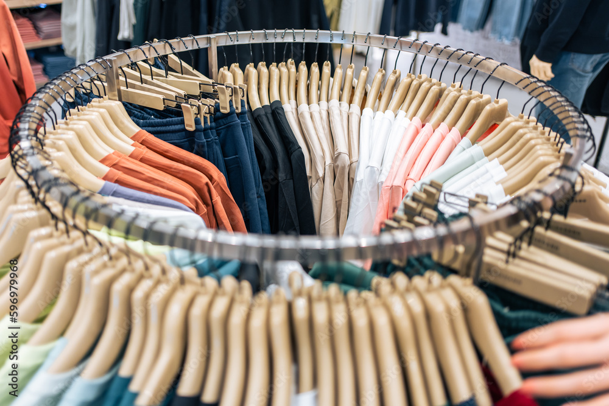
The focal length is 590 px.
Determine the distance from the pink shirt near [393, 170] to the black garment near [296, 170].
About 24.5 centimeters
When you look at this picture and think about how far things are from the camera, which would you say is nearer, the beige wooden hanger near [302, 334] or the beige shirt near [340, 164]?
The beige wooden hanger
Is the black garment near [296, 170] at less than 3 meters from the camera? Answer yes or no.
Yes
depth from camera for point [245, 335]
About 89.5 centimeters
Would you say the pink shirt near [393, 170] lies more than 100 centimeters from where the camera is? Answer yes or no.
Yes
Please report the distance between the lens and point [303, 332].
About 89.6 centimeters
